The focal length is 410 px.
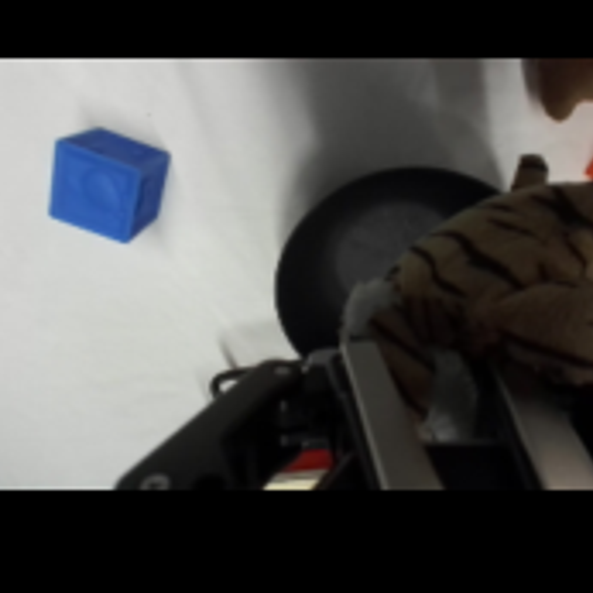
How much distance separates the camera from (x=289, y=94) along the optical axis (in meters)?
0.283

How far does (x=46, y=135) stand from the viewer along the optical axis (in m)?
0.311

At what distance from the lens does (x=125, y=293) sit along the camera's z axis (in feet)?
1.212

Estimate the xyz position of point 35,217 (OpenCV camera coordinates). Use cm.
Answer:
(-21.5, -6.6, 34.3)

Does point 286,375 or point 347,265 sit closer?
point 286,375

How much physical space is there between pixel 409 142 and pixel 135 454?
420 mm

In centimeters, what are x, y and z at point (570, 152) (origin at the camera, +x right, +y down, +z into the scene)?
(19.2, -10.1, 28.3)

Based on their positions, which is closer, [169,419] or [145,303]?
[145,303]

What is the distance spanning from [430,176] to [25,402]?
453 millimetres

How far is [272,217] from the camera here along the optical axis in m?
0.325

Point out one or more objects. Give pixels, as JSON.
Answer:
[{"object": "tiger", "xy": [509, 275]}]

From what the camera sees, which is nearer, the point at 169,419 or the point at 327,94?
the point at 327,94

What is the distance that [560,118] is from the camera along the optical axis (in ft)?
0.791

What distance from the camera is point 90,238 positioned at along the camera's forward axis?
0.348 meters

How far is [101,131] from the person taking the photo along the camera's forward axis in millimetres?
295

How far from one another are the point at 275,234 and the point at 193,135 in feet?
0.315

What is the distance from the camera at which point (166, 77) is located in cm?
28.5

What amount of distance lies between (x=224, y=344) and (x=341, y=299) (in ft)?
0.390
